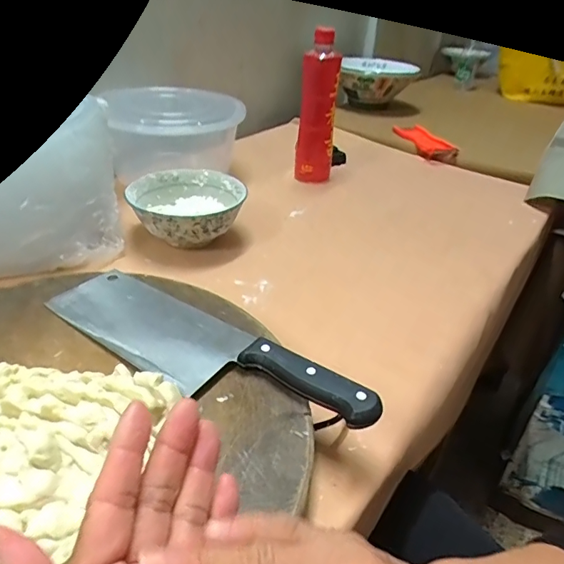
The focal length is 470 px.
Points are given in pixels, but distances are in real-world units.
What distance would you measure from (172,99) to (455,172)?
0.532 meters

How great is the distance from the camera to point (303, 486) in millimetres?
292

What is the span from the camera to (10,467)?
0.246m

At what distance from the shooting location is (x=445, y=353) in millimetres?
461

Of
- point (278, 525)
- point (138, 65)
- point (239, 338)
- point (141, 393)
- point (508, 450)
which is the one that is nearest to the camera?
point (278, 525)

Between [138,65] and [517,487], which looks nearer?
[138,65]

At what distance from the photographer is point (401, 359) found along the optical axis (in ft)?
1.483

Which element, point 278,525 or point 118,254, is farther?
point 118,254

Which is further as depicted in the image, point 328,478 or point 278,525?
point 328,478

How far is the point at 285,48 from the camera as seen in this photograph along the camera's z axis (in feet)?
3.409

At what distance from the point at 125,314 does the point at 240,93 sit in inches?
35.63

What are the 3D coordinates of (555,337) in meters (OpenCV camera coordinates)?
(0.524, 0.106, 0.903)

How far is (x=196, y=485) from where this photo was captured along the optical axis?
0.709 feet

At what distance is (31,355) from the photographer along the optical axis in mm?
369

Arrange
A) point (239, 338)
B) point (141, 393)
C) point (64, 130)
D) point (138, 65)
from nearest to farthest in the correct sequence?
point (141, 393)
point (239, 338)
point (64, 130)
point (138, 65)

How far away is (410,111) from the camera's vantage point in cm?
118.4

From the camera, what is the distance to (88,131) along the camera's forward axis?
54.4cm

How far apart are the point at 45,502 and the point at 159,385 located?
0.101m

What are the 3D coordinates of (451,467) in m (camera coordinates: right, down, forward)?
(0.409, 0.448, 1.136)

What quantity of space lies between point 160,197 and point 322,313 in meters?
0.300

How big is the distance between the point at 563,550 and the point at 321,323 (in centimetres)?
27.6

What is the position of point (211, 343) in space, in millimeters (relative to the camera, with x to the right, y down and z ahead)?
(-58, 51, 386)

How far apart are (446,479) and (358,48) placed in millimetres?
1197
